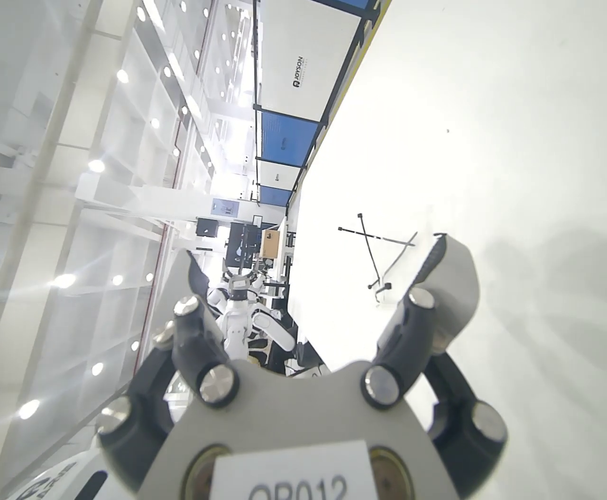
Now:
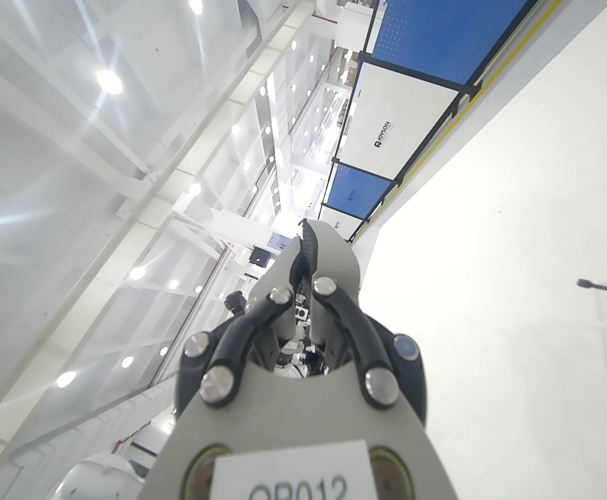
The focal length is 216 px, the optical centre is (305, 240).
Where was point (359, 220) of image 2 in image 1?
[298, 169]
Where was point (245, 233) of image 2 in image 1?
[182, 206]
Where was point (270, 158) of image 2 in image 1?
[183, 109]
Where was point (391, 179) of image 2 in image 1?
[318, 120]
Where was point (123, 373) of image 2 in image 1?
[98, 379]
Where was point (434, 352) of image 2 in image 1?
[329, 276]
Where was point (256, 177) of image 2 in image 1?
[173, 137]
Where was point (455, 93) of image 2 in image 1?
[358, 19]
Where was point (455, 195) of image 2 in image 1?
[336, 158]
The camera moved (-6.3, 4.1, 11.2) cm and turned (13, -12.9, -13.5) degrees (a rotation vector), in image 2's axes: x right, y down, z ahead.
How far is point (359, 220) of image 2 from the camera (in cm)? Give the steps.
Same point in image 1: (298, 169)
Lens distortion: small
Without the rotation = (298, 169) rotated by (-13, 12.9, 13.5) degrees = (357, 225)
Parallax in y = 225 - 220 = 5 px, too small to triangulate
Depth by eye ~ 443.9 cm
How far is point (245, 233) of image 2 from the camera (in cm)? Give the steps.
Same point in image 1: (182, 206)
Lens distortion: small
Without the rotation = (182, 206) rotated by (-13, 12.9, 13.5) degrees = (246, 236)
Parallax in y = 236 - 233 = 3 px, too small to triangulate
Depth by eye ~ 586.2 cm
